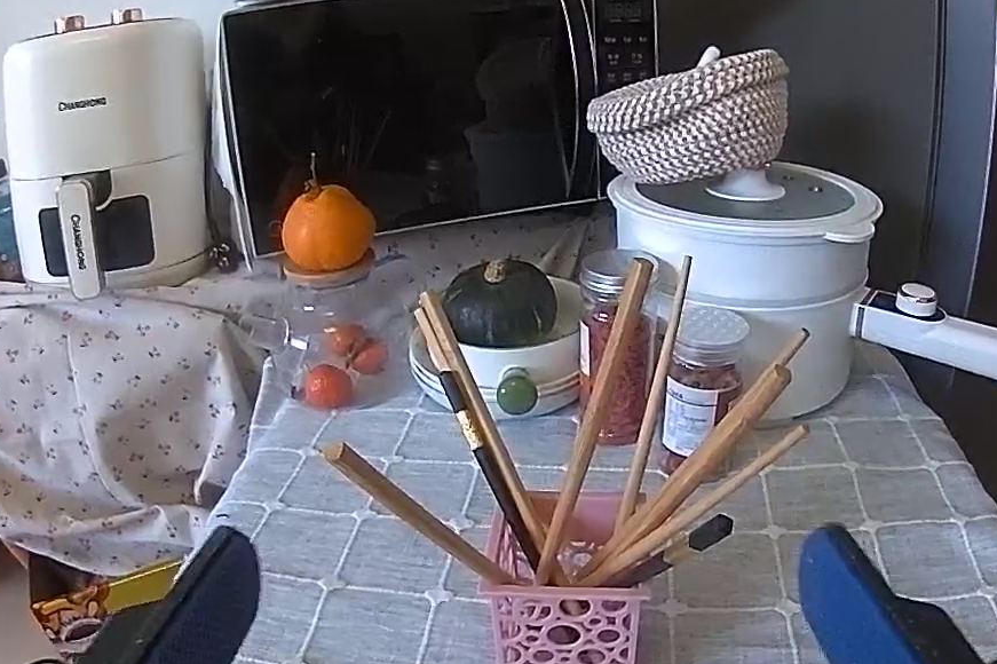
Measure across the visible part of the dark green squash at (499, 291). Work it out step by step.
Actual size ≈ 7.8 cm
Edge pixels: (498, 260), (502, 347)
Size in pixels = √((502 - 498)² + (347 - 260)²) = 87 px
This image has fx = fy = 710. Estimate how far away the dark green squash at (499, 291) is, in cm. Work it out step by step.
Depth = focal length · actual size / size in pixels = 710 · 7.8 / 87 = 63.7 cm
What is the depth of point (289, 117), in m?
0.615
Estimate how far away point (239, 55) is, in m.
0.572
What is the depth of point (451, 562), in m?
0.454
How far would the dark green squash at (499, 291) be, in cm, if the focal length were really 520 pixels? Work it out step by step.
Depth = focal length · actual size / size in pixels = 520 · 7.8 / 87 = 46.6 cm
